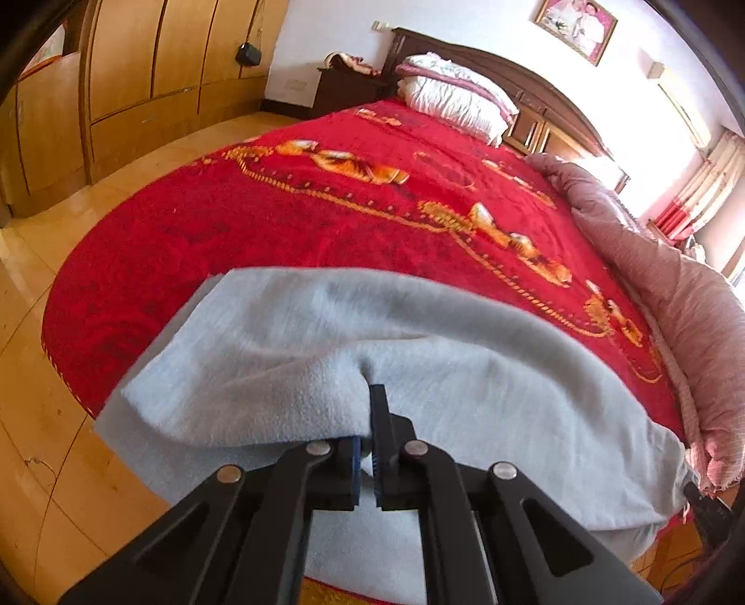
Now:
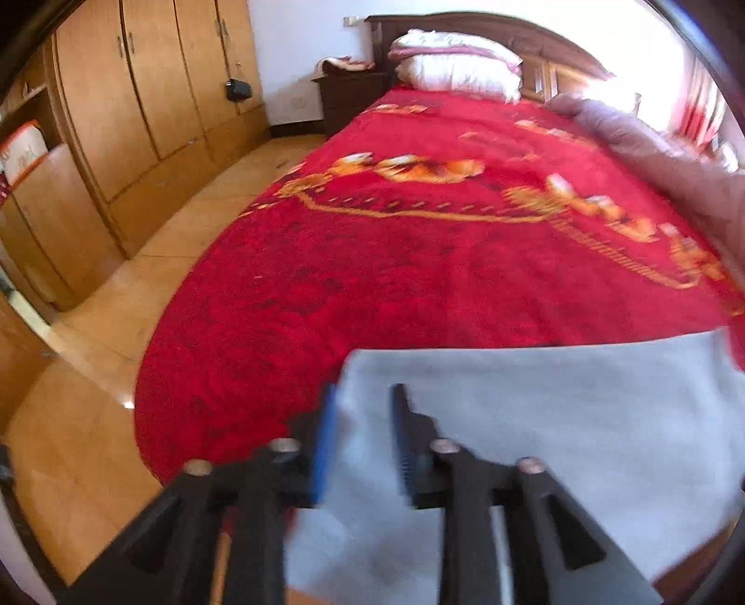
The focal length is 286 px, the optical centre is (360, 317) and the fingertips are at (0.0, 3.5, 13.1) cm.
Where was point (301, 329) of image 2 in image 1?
[183, 251]
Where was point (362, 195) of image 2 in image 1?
[285, 171]
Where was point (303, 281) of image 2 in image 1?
[203, 219]
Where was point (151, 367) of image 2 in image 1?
[72, 257]
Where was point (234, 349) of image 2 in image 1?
[132, 252]
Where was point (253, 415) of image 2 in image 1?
[126, 299]
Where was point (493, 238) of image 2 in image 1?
[377, 229]
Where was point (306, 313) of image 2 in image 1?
[193, 241]
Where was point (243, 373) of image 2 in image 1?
[131, 270]
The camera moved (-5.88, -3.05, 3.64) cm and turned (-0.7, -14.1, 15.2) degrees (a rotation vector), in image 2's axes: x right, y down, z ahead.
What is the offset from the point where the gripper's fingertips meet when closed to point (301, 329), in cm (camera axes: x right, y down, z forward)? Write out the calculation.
In image 1: (183, 251)
Lens distortion: too large to triangulate
Depth ≈ 17.9 cm
Right of the camera = (x - centre x) * depth / focal length = (301 - 360) * 17.9 / 286 = -3.7 cm
Down from the camera = (y - centre y) * depth / focal length = (329 - 317) * 17.9 / 286 = 0.8 cm
Offset = (right, down, depth) - fingertips = (-3.7, 0.8, 17.9) - (0.0, 3.5, 13.1) = (-3.7, -2.7, 4.8) cm
Would closing now pinch that exact spot? no
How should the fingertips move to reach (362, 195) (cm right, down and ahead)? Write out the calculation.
In image 1: (285, 171)
Lens distortion: too large to triangulate
Depth ≈ 28.4 cm
Right of the camera ≈ 0.1 cm
Down from the camera ≈ -13.0 cm
Offset = (right, down, depth) - fingertips = (0.1, -13.0, 28.4) - (0.0, 3.5, 13.1) = (0.1, -16.5, 15.3) cm
Would closing now pinch that exact spot? no
